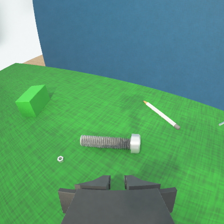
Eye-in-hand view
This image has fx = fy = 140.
- please estimate depth for the pencil near <163, 115>
(A) 0.037 m (B) 0.140 m (C) 0.072 m (D) 0.273 m
- D
- The block near <33, 100> closer than 0.5 m to the lens?
(A) Yes (B) No
- A
- Farther one, point <221, 168> or point <38, 12>?
(A) point <38, 12> (B) point <221, 168>
- A
- Looking at this photo, what's the depth of the bolt near <112, 142>?
(A) 0.210 m (B) 0.359 m
- A
- Which is the more faraway one, the nut near <60, 158> or point <170, 40>?
(A) the nut near <60, 158> (B) point <170, 40>
- B
